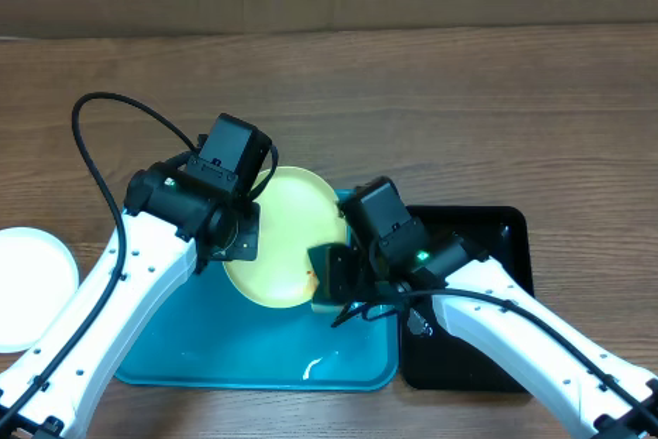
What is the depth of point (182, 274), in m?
0.517
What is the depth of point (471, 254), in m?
0.569
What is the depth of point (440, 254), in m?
0.580
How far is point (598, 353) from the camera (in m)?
0.467
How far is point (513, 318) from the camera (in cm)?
50.8
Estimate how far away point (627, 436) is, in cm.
41.4
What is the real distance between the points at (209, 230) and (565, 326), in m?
0.289
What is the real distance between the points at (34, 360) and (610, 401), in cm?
39.2
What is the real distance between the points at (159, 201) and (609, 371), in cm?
35.5
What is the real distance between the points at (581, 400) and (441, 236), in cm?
20.0
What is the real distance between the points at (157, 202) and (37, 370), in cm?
15.8
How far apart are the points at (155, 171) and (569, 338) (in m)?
0.348
